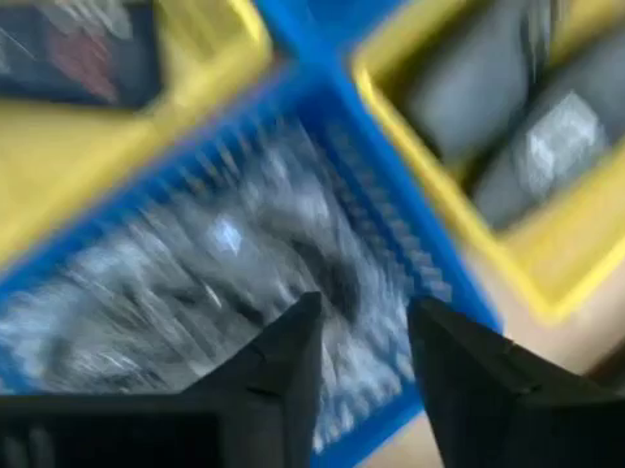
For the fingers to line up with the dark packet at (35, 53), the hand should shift 11.2 cm to the left.
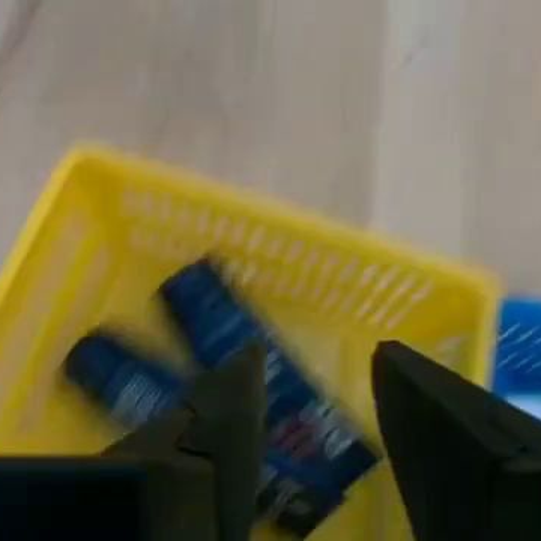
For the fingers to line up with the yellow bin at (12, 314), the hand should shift 9.1 cm to the left.
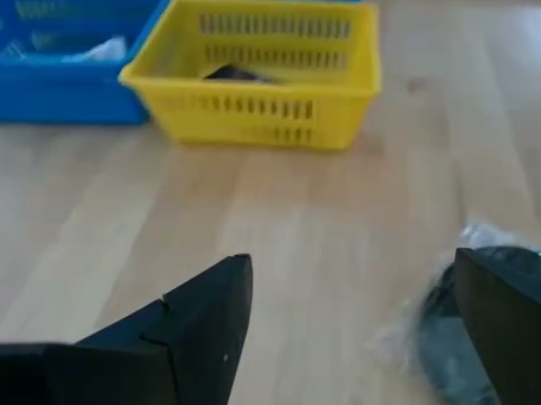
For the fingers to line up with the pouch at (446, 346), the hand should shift 5.1 cm to the right.
